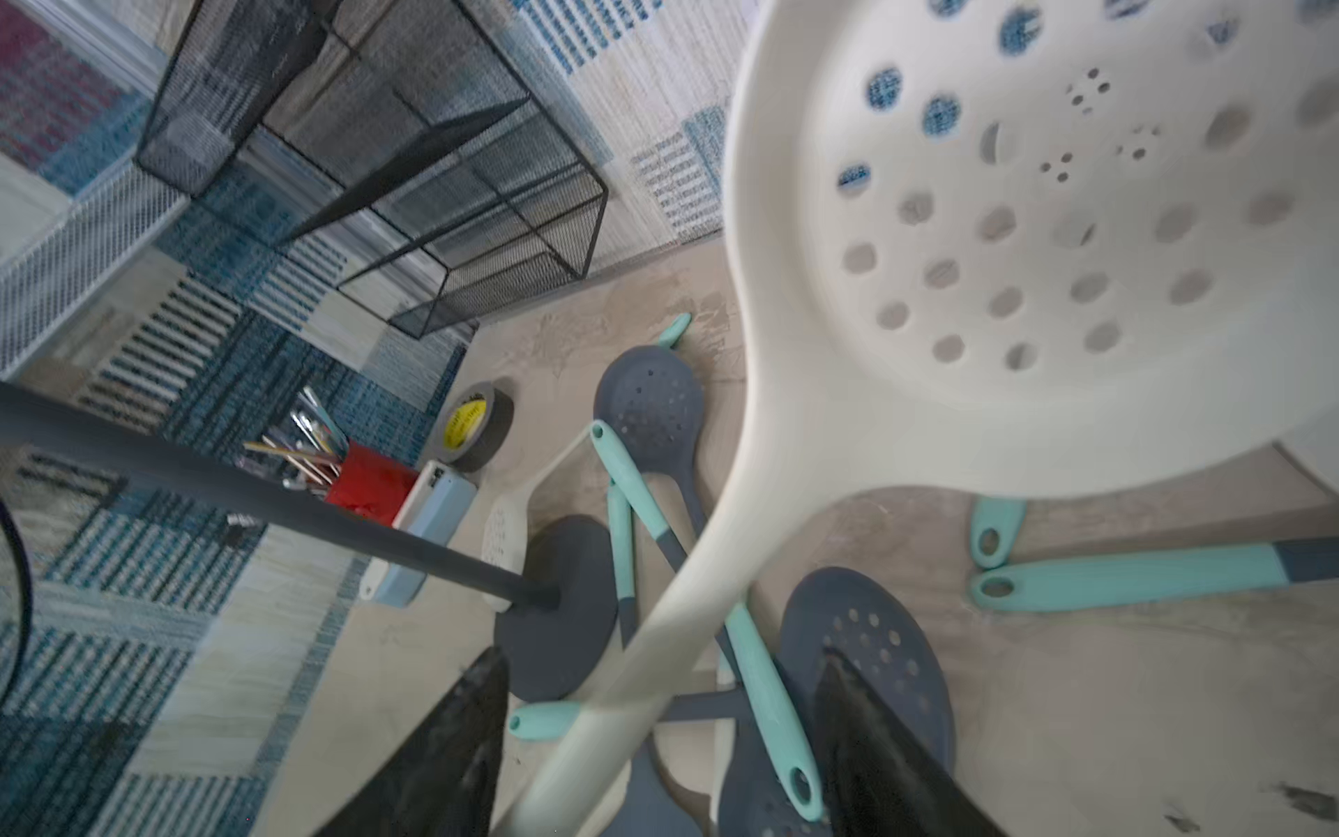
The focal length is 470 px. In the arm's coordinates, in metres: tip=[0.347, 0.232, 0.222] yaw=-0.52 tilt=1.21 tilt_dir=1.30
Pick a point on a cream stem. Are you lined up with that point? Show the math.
Cream stem: pixel (696, 602)
Where the gripper would land if it went straight down: (665, 682)
Error right in the picture ≈ 0.017 m
Error up in the picture ≈ 0.009 m
Picture right, in the arm's axes = (cos(yaw), sin(yaw)) = (cos(-0.52), sin(-0.52)) = (0.868, -0.497)
Picture up, in the arm's axes = (-sin(yaw), cos(yaw)) = (0.497, 0.868)
Move = error right × picture right + error up × picture up = 0.017 × (0.868, -0.497) + 0.009 × (0.497, 0.868) = (0.019, -0.001) m
New position = tip + move = (0.347, 0.232) + (0.019, -0.001) = (0.366, 0.231) m
Distance to move = √(0.019² + (-0.001)²) = 0.019 m
Lined up (within 0.02 m)? 0.019 < 0.02, so yes
